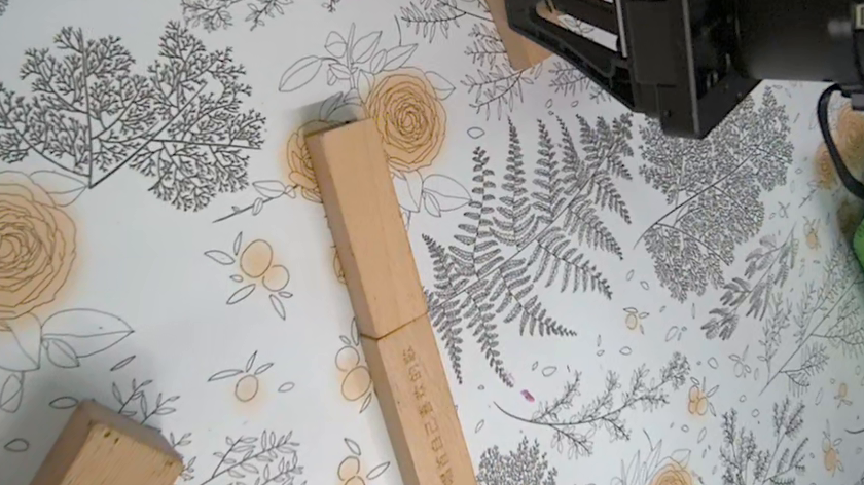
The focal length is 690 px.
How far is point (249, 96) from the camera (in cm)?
25.2
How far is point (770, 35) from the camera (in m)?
0.225
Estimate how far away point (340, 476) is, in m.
0.262
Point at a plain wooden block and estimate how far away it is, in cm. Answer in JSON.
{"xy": [351, 161], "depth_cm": 25.7}
